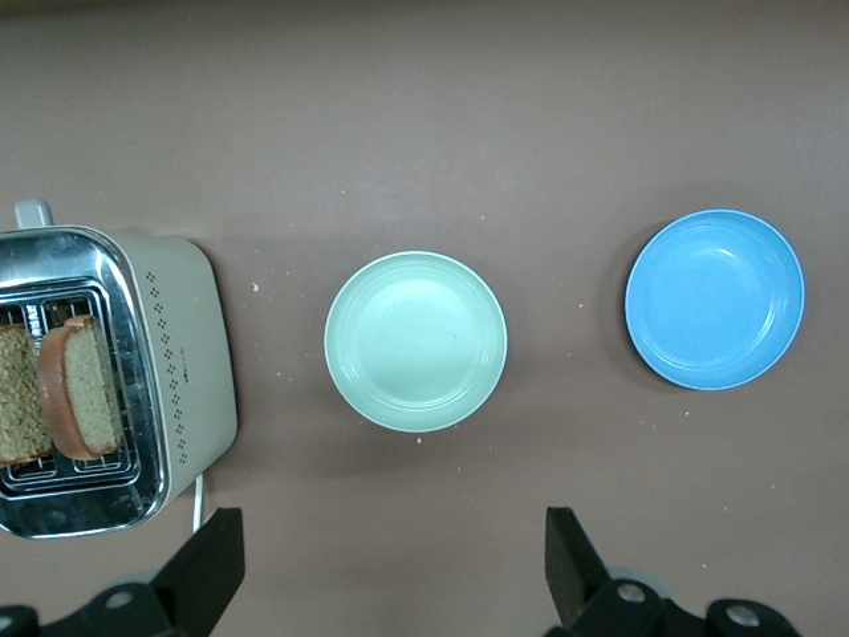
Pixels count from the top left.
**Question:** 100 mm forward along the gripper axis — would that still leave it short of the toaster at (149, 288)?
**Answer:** Yes

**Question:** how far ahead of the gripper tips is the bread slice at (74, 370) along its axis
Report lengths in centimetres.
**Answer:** Roughly 20.7 cm

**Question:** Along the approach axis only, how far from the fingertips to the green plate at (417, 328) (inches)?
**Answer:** Roughly 16.4 in

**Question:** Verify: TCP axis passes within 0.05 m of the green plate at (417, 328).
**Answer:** Yes

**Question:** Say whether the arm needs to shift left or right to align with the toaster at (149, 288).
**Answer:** Left

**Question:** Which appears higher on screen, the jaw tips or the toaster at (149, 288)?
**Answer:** The toaster at (149, 288)

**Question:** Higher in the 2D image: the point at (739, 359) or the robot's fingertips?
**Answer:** The point at (739, 359)

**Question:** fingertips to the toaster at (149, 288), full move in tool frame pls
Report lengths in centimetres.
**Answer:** Left by 22.2 cm / up by 6.9 cm / forward by 26.6 cm

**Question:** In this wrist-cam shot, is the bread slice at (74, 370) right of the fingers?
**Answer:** No

